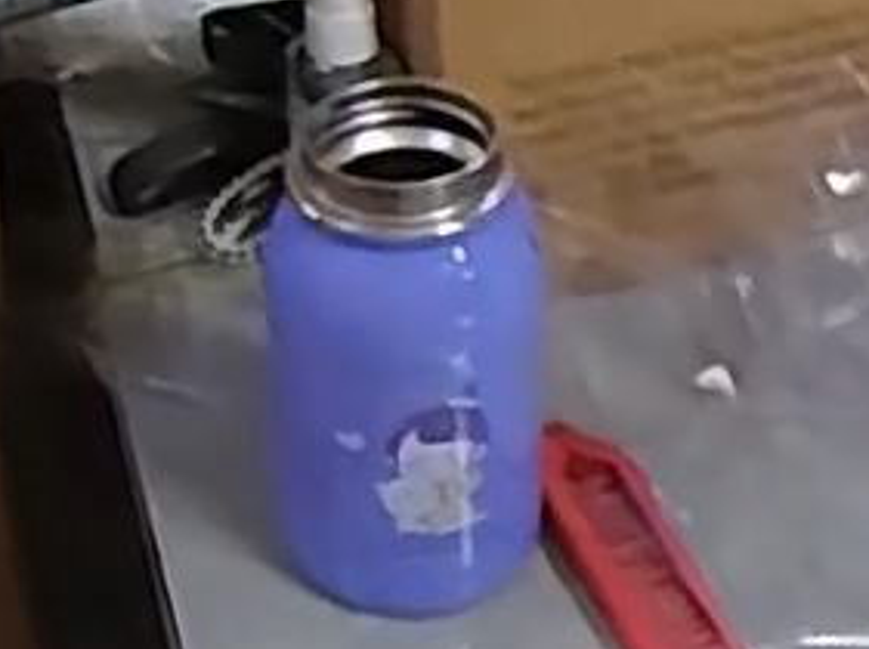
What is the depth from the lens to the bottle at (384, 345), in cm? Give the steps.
Opposite edges: (401, 76), (401, 617)
Physical span across the view ≈ 14.5 cm
Span in the image = 617 - 76 = 541 px
Focal length ≈ 1960 px
Depth = focal length * physical span / span in the image = 1960 * 14.5 / 541 = 52.5 cm
